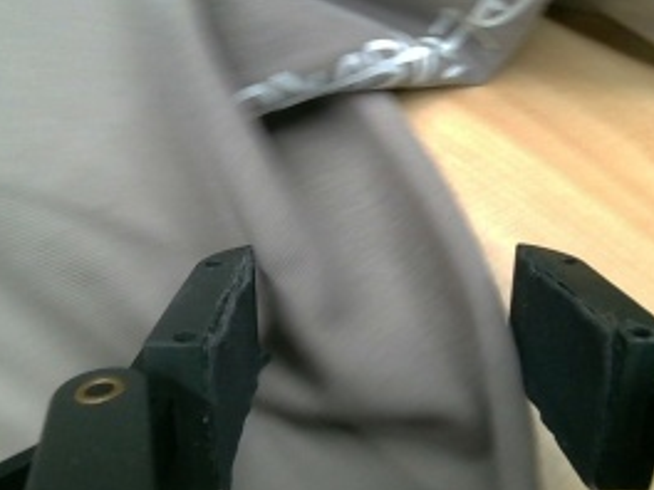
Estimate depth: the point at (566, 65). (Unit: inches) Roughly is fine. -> 6 inches
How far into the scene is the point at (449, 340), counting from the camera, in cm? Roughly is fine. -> 10 centimeters
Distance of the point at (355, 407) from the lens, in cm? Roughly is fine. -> 9 centimeters
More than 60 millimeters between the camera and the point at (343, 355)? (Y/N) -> Y
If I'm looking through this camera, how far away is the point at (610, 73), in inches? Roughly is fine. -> 6 inches
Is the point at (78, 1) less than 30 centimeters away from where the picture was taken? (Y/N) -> Y
